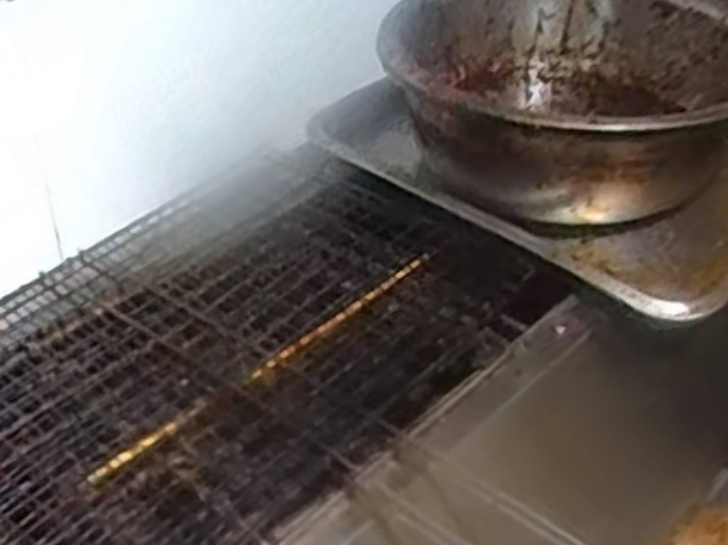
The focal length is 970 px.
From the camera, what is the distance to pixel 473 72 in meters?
0.811

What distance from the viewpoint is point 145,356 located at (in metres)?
0.557

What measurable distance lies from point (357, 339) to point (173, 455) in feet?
0.445

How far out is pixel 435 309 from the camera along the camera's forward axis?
0.603 m

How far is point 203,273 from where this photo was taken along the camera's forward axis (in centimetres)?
61.9

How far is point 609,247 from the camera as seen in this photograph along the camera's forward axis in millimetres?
669

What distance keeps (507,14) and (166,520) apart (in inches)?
20.01

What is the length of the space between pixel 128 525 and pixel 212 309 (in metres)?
0.165

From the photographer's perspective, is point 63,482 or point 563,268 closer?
point 63,482

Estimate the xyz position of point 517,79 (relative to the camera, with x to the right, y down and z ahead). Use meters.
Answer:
(0.128, -0.161, 0.822)

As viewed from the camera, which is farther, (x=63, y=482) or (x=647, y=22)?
(x=647, y=22)

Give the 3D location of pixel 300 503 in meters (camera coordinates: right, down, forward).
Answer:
(-0.032, 0.118, 0.492)

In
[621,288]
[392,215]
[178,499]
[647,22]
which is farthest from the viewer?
[647,22]

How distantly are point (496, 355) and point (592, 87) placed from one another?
1.042ft

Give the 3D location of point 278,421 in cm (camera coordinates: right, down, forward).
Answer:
(-4.6, 8.1, 52.4)

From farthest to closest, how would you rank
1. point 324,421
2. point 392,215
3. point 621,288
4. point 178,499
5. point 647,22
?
point 647,22 → point 392,215 → point 621,288 → point 324,421 → point 178,499

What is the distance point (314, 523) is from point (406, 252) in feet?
0.712

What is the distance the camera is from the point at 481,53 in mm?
809

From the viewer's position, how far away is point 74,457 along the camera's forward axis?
1.615 feet

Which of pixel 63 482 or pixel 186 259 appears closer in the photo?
pixel 63 482

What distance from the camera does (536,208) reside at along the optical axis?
0.651 meters

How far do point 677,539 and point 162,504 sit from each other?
1.210ft

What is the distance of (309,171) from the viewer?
0.721 metres
